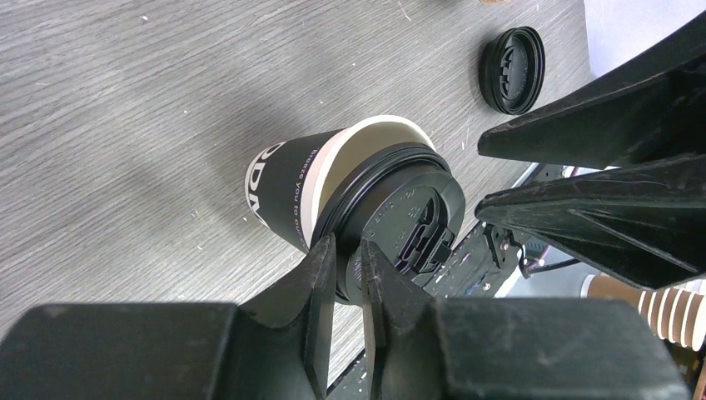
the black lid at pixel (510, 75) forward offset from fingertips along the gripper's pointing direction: 28.0 centimeters
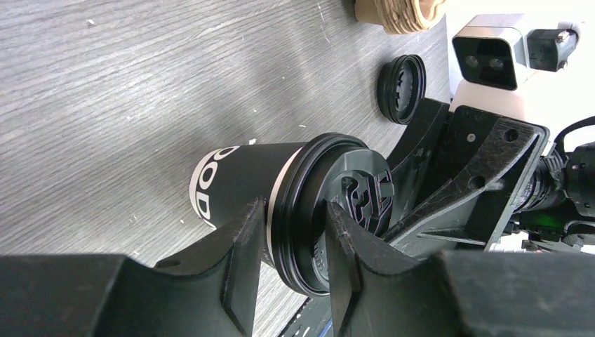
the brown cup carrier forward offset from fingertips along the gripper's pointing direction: 21.6 centimeters
